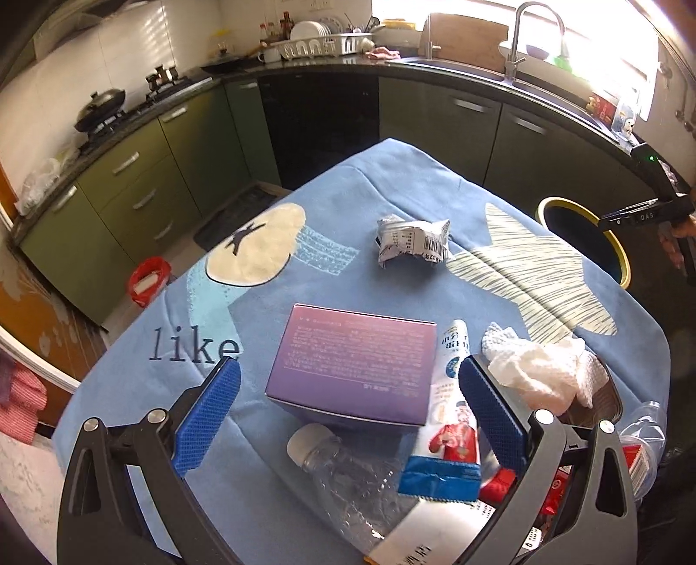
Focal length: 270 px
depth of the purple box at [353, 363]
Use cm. Around 12.3 centimeters.
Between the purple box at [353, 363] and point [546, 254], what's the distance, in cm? approx 27.9 centimeters
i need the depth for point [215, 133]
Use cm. Close to 112.4 centimeters.
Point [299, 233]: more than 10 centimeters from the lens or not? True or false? true
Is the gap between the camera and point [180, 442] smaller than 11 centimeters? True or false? true
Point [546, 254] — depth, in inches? Roughly 9.9 inches.
